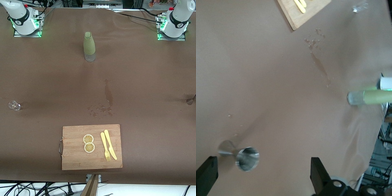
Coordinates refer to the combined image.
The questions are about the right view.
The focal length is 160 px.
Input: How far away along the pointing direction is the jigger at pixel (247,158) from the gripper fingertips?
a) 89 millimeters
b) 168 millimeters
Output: b
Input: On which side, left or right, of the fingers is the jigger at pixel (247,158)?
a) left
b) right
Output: a
